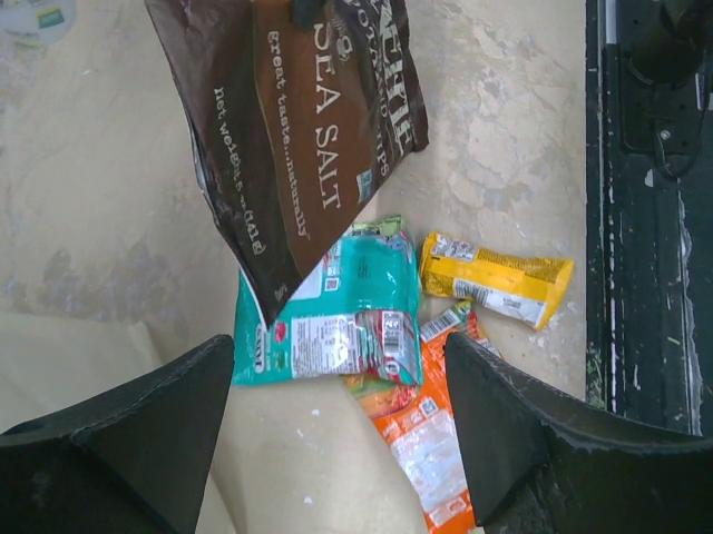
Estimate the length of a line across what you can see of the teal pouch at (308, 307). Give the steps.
Actual size ~ 16.4 cm
Opposite edges: (236, 307), (418, 307)
Size in pixels = 418 - 236 = 182 px
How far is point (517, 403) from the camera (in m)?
0.086
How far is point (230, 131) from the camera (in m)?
0.211
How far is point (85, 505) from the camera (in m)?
0.067
